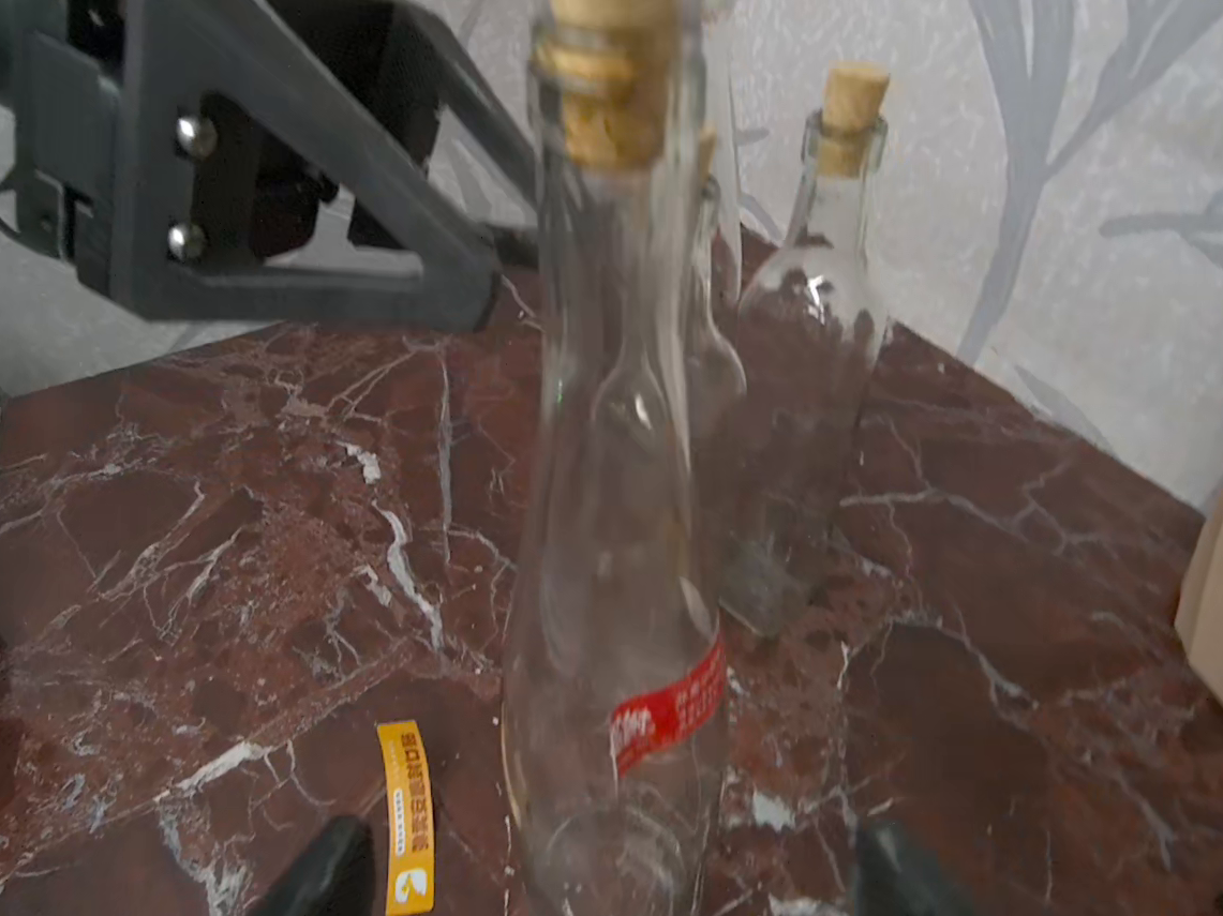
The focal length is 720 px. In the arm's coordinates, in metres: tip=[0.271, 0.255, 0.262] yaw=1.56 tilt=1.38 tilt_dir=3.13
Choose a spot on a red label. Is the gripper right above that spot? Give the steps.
Red label: pixel (668, 700)
Going straight down, the gripper lands: below the image
Gap right in the image ~ 0.014 m
Gap up in the image ~ 0.063 m
Image right, in the arm's axes = (cos(yaw), sin(yaw)) = (cos(1.56), sin(1.56)) = (0.011, 1.000)
Image up, in the arm's axes = (-sin(yaw), cos(yaw)) = (-1.000, 0.011)
Move = gap right * image right + gap up * image up = 0.014 * (0.011, 1.000) + 0.063 * (-1.000, 0.011) = (-0.063, 0.015) m
New position = tip + move = (0.271, 0.255) + (-0.063, 0.015) = (0.208, 0.270) m
Distance to move = sqrt((-0.063)**2 + 0.015**2) = 0.065 m
Lined up (within 0.02 m)? 0.065 >= 0.02, so no
